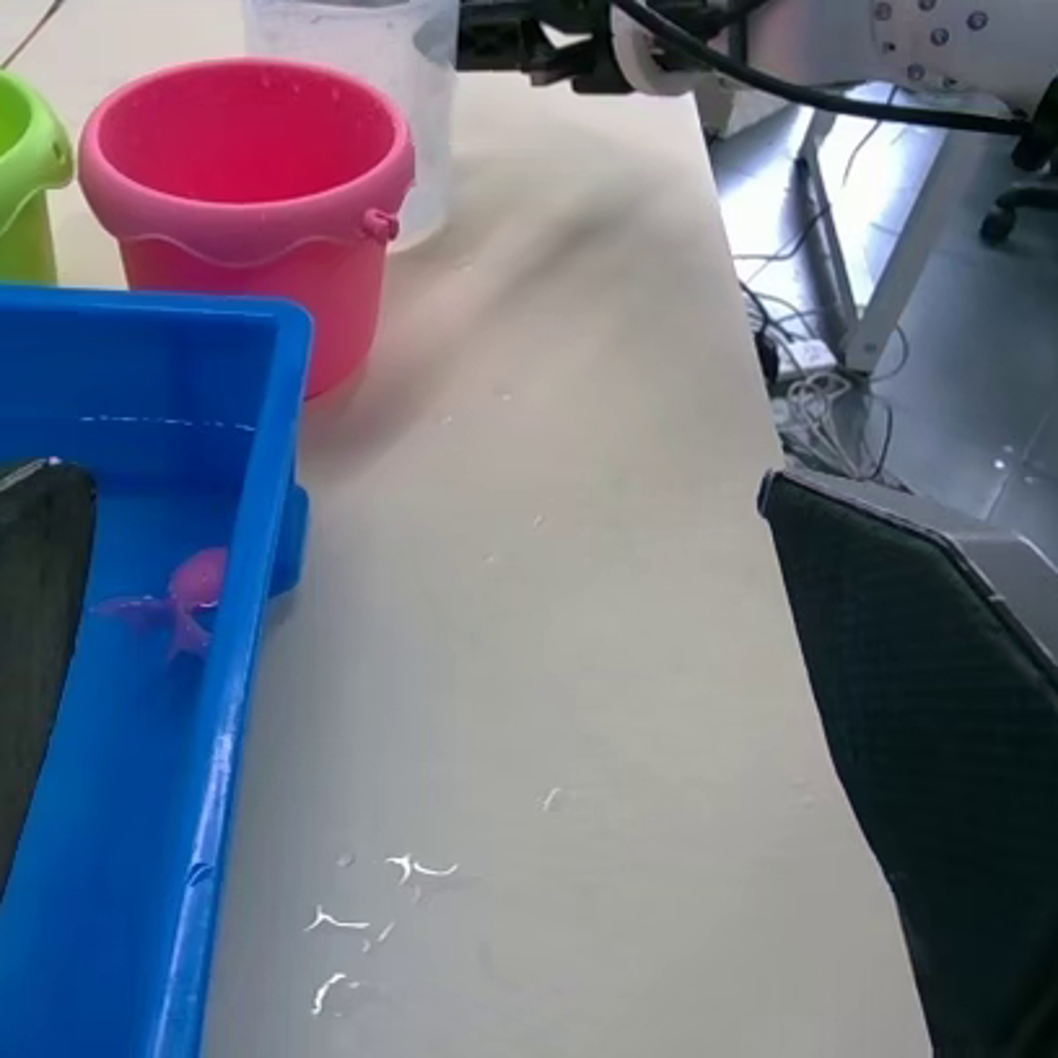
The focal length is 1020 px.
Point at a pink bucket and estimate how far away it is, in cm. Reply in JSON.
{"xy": [245, 177], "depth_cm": 38.1}
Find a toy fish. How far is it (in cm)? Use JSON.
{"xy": [198, 579], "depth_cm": 29.5}
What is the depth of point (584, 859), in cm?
25.1
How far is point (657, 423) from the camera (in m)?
0.379
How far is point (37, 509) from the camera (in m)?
0.081
